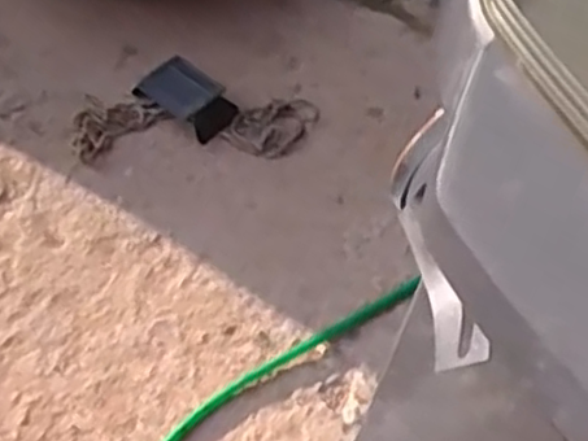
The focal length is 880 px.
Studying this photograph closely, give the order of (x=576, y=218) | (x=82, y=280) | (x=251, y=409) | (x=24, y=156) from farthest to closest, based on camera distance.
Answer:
(x=24, y=156) → (x=82, y=280) → (x=251, y=409) → (x=576, y=218)

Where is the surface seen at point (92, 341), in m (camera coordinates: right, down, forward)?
(-0.179, 0.108, 0.784)

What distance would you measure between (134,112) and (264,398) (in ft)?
1.149

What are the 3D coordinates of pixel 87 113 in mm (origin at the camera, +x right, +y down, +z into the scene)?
(-217, -113, 924)

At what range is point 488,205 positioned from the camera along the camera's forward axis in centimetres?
22.9

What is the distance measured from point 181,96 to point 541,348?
0.744 metres

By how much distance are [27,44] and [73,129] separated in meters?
0.118

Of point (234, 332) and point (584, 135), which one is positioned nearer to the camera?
point (584, 135)

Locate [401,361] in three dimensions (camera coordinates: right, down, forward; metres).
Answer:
(0.046, 0.060, 0.378)

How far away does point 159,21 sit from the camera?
3.320 feet

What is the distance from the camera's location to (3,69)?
3.150 feet

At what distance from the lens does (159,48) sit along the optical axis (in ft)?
3.241

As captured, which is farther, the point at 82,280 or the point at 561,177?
the point at 82,280

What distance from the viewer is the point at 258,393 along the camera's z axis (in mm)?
748

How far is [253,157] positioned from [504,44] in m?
0.676

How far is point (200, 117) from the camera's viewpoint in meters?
0.913

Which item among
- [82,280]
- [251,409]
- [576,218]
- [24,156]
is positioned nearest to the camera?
[576,218]

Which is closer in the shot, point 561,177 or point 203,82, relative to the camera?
point 561,177

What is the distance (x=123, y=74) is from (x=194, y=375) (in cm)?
38.9

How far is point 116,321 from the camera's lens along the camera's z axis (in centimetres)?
79.7

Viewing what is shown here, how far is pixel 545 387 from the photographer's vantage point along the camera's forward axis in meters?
0.219

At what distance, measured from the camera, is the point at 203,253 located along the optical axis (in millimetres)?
835

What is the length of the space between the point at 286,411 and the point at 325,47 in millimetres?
453
